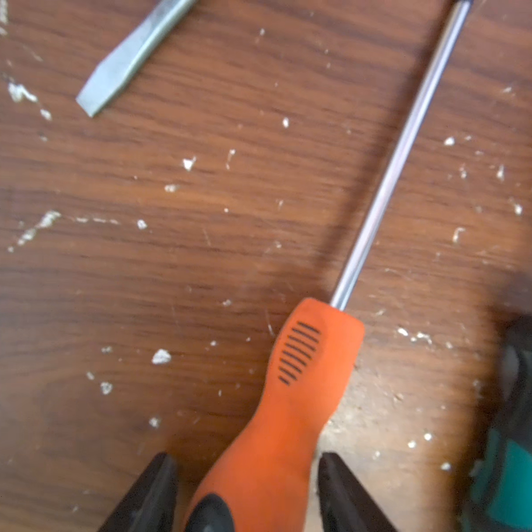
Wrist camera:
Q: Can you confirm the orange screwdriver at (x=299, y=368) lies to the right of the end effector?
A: Yes
